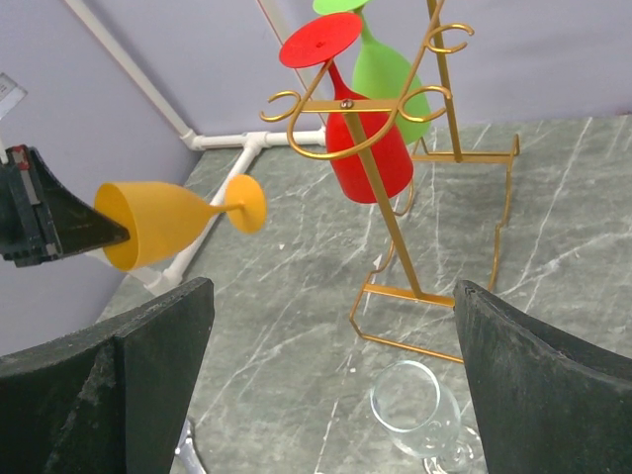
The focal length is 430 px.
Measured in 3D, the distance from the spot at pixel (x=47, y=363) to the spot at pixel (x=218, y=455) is 542 mm.
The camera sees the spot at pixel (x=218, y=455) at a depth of 551 mm.
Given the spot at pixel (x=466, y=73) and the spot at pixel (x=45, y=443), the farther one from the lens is the spot at pixel (x=466, y=73).
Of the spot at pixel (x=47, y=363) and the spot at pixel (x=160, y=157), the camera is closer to the spot at pixel (x=47, y=363).
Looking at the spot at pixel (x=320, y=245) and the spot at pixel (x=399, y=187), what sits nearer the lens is the spot at pixel (x=399, y=187).
